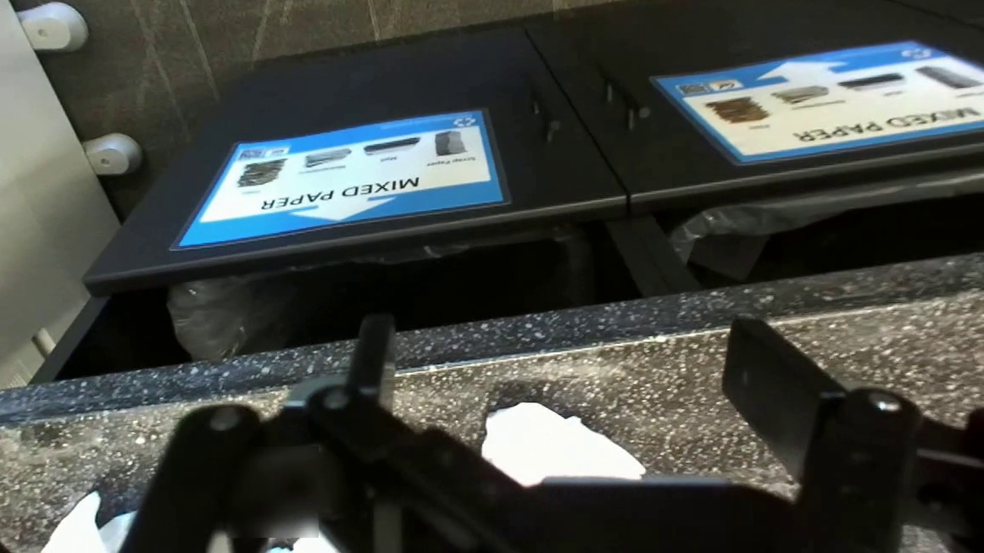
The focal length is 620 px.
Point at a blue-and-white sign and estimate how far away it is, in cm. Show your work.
Position in the image: (405, 166)
Endpoints: (206, 196), (494, 154)
Span in the image = sqrt((494 - 206)^2 + (196 - 154)^2) = 291 px
Physical span: about 28.2 cm
Depth = focal length * physical span / span in the image = 620 * 28.2 / 291 = 60.1 cm
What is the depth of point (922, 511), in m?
0.11
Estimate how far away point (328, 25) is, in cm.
106.1
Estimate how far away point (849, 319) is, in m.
0.33
